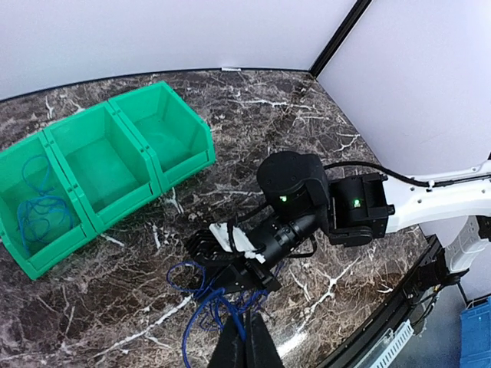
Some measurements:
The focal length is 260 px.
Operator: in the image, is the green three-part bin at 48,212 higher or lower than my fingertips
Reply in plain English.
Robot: The green three-part bin at 48,212 is higher in the image.
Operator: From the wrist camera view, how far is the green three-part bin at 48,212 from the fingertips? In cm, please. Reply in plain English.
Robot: It measures 38.9 centimeters.
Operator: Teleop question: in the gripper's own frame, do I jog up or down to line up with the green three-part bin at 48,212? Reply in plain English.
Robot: Shift down.
